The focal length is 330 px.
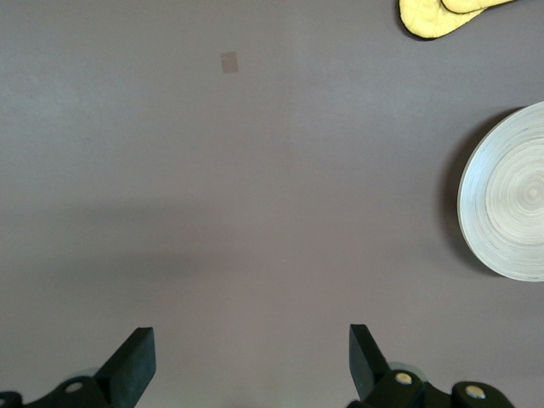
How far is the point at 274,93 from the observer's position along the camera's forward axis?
50.9 cm

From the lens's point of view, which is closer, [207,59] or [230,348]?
[207,59]

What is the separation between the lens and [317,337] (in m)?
0.60

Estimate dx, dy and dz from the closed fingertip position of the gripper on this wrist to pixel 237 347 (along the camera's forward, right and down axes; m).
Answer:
(0.429, -0.057, 0.190)

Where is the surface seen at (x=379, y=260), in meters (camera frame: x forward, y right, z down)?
(0.572, 0.182, 0.092)

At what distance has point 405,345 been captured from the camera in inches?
23.94

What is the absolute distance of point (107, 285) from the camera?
559mm

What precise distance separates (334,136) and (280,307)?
0.31m

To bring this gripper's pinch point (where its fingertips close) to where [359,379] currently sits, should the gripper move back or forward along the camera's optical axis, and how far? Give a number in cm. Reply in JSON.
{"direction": "back", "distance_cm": 3.3}

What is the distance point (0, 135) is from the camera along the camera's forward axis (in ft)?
1.65

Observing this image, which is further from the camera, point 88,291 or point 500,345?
point 500,345

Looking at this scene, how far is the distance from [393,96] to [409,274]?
0.997ft

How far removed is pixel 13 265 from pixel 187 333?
312 mm

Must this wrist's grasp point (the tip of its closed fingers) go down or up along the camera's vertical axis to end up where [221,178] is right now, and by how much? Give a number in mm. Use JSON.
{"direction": "up", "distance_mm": 109}

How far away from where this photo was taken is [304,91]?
51.0 centimetres

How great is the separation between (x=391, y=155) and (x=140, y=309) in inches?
19.68

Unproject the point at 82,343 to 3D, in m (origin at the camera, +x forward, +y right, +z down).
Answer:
(0.579, -0.341, 0.242)

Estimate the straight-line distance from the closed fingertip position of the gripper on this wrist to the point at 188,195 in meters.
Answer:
0.40

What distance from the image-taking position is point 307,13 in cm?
48.9

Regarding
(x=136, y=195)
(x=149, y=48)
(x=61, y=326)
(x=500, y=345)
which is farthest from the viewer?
(x=500, y=345)

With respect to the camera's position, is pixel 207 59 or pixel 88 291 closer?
pixel 207 59

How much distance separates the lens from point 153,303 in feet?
1.87

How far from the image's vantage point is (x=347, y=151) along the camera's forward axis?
53.2cm

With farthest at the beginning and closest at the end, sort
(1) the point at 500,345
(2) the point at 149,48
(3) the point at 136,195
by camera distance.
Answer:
(1) the point at 500,345 → (3) the point at 136,195 → (2) the point at 149,48

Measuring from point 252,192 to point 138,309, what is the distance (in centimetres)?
28.8

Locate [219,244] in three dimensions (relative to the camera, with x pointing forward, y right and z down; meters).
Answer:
(0.552, -0.092, 0.061)

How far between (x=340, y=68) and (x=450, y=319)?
0.48 m
